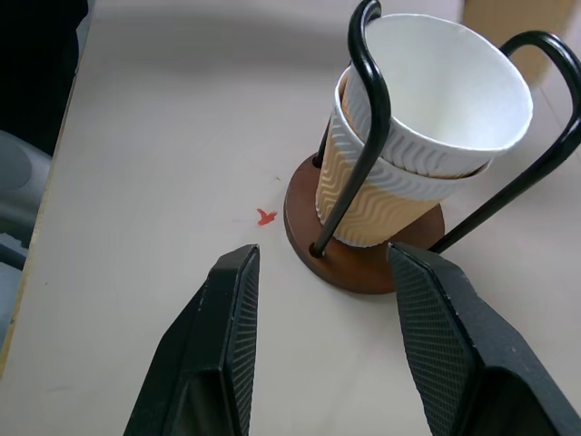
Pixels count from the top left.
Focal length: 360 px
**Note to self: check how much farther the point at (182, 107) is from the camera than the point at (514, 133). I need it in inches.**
The point at (182, 107) sits 4.7 inches further back.

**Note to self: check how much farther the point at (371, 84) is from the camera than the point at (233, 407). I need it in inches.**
The point at (371, 84) sits 2.0 inches further back.

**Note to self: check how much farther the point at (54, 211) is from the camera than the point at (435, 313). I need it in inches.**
The point at (54, 211) sits 5.4 inches further back.

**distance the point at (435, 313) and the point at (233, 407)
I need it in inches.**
Around 1.7 inches.

